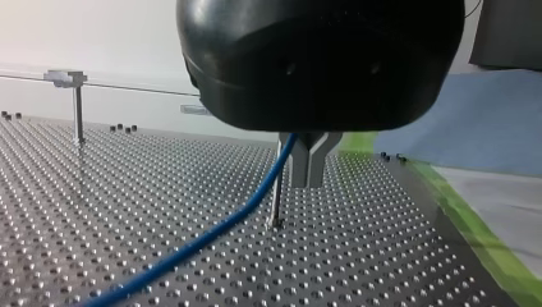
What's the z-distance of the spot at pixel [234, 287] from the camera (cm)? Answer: 28.3 centimetres.
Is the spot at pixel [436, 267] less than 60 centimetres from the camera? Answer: yes
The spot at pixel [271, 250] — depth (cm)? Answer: 34.6 centimetres from the camera.
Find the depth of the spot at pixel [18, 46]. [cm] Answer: Maybe 142.7 centimetres.
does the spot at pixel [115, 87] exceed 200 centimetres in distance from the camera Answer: no
